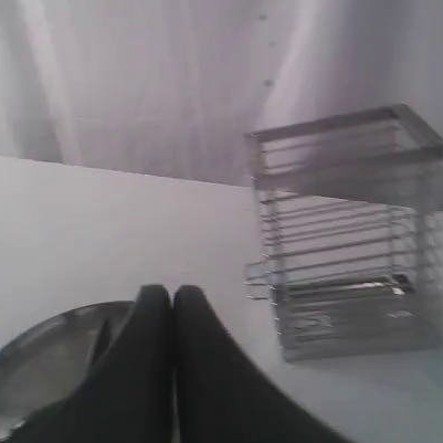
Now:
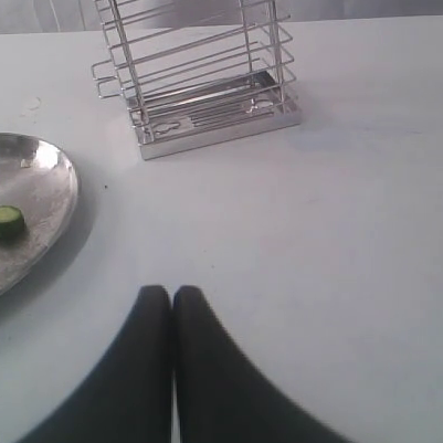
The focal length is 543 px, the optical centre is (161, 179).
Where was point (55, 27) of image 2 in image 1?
[204, 166]
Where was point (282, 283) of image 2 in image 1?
out of view
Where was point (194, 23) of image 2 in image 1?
[335, 188]
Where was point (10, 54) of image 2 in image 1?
[165, 198]
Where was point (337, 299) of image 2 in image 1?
out of view
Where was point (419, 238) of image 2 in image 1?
out of view
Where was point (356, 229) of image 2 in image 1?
out of view
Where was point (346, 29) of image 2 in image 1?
out of view
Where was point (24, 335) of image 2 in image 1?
out of view
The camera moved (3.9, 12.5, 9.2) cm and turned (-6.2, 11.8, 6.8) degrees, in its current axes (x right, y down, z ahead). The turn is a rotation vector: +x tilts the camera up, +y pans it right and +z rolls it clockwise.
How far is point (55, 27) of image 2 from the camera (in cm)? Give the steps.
Same point in image 1: (204, 166)
Lens distortion: small
With the camera's turn undone = (204, 166) rotated by (6.2, -11.8, -6.8) degrees = (86, 108)
Disparity in y = 108 - 27 = 81 px
Pixels from centre = 108 - 179 = -71 px
Depth = (focal length × move down - pixels from centre × move ahead) / disparity = (543 × 12.5 - (-71) × 9.2) / 81 = (6787.5 - (-653.2)) / 81 = 7440.7 / 81 = 91.9 cm
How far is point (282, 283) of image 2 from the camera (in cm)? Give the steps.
Same point in image 1: out of view, so can't triangulate
Depth by eye ≈ 33.7 cm
